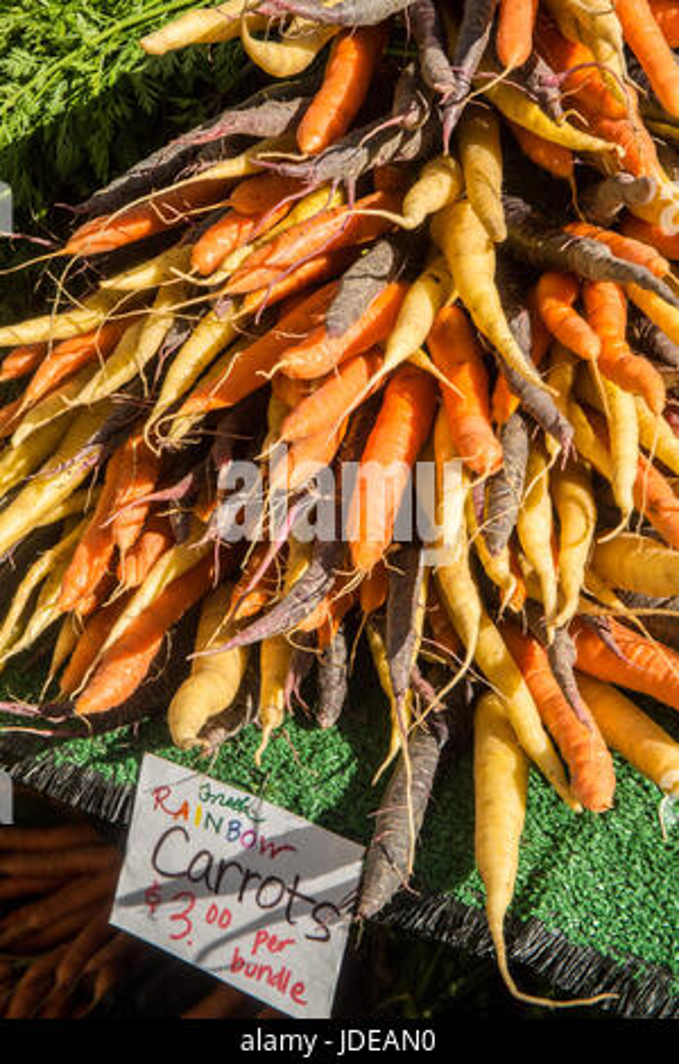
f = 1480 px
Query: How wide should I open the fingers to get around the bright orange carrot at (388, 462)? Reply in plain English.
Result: The real-world width of the bright orange carrot at (388, 462) is close to 28 mm.
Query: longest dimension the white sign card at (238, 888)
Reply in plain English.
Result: The length of the white sign card at (238, 888) is about 163 mm.
